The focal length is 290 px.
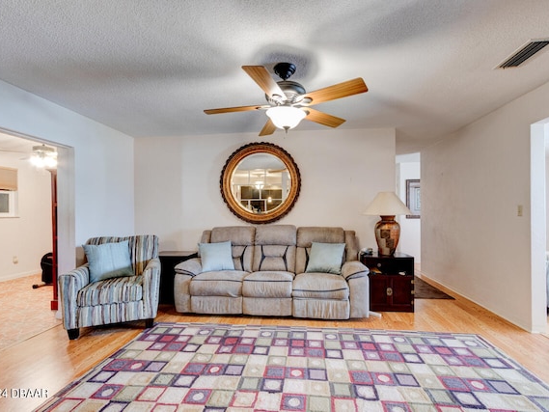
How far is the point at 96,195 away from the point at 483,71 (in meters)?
4.34

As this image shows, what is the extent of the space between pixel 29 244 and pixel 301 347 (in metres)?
5.80

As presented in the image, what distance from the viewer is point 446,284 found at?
4428 millimetres

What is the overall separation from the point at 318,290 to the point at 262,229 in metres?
1.21

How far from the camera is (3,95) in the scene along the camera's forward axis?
2.58 meters

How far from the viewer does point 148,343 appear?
2.60 m

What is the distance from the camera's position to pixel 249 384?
195 cm

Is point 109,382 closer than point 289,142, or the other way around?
point 109,382

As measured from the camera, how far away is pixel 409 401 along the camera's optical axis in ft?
5.75

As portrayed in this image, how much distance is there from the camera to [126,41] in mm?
1928

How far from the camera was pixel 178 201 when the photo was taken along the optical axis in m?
4.43

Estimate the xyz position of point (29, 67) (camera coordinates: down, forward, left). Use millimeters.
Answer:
(-1099, 2306, 1937)

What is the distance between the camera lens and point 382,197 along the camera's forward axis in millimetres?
3542

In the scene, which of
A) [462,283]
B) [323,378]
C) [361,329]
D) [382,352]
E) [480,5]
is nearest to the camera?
[480,5]

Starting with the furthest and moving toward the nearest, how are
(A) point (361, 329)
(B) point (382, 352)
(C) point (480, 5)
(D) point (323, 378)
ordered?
(A) point (361, 329), (B) point (382, 352), (D) point (323, 378), (C) point (480, 5)

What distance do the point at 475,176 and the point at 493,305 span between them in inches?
63.1

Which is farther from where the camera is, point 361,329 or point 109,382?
point 361,329

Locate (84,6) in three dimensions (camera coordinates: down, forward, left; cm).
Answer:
(-111, 161, 105)

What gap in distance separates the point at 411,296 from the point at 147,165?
4.15 meters

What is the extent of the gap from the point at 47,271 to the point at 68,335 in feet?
8.80

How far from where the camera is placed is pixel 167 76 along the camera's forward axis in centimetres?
246

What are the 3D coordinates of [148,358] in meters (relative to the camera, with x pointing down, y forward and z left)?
(1.23, 2.33, 1.02)
